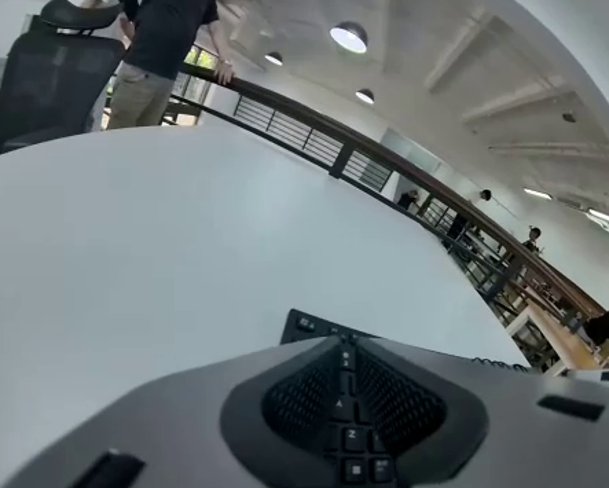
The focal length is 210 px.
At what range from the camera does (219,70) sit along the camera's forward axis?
3.088 feet

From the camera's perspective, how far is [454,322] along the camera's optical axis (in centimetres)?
27.4

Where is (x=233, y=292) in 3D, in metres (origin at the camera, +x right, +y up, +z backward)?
(-0.061, -0.040, -0.176)

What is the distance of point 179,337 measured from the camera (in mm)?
124

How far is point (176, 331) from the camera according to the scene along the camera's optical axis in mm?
126

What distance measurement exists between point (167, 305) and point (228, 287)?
0.052m

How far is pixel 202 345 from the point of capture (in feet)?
0.416

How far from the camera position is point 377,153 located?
0.932 metres

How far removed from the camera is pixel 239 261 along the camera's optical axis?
0.210 meters

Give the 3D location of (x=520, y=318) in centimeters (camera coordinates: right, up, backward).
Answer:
(124.5, -46.1, -78.3)

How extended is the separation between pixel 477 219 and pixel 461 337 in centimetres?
97.0

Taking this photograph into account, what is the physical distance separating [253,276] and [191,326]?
0.251 feet

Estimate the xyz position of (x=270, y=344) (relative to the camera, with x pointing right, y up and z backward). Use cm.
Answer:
(-2.7, -7.3, -14.7)

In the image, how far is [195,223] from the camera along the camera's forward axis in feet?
0.755

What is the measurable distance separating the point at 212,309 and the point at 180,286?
0.032 metres

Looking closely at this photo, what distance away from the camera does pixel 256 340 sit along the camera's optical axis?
146 millimetres
